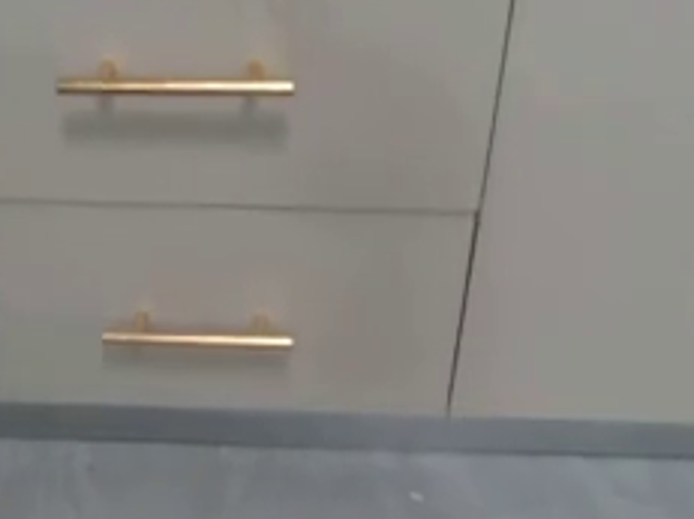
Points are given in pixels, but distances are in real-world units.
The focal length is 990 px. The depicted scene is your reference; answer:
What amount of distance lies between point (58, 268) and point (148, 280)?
0.074m

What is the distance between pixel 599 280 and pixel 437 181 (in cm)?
16.8

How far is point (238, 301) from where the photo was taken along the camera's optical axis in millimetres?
818

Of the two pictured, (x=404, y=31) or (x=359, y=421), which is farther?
(x=359, y=421)

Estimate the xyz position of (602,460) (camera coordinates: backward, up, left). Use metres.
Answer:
(-0.959, -0.193, -0.241)

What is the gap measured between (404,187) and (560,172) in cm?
11.6

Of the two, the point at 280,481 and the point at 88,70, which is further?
the point at 280,481

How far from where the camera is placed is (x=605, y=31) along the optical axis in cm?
68.0

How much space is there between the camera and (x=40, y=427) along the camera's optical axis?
949 mm

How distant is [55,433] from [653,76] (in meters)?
0.632

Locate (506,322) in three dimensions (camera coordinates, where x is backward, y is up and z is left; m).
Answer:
(-0.836, -0.053, -0.130)

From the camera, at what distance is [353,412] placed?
3.012 feet

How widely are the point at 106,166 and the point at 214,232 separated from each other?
99mm

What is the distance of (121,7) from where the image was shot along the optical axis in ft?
2.111

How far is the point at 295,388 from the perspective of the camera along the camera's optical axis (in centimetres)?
89.5

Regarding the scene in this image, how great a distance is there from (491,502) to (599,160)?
1.149ft

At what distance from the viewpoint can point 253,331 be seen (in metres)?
0.843

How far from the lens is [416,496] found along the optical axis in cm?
92.5

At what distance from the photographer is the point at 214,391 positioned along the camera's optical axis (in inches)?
35.53

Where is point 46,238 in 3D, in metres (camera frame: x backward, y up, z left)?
(-0.773, 0.017, 0.240)

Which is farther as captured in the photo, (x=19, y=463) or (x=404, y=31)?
(x=19, y=463)
